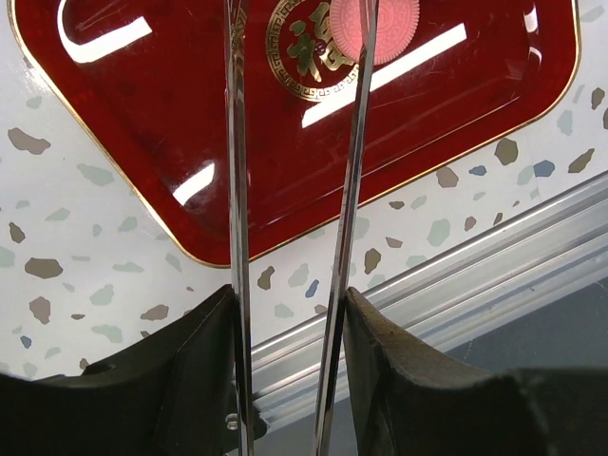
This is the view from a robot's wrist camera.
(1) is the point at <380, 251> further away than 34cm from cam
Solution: no
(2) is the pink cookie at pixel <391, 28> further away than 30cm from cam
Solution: no
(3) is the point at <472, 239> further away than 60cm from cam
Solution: no
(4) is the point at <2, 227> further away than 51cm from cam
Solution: no
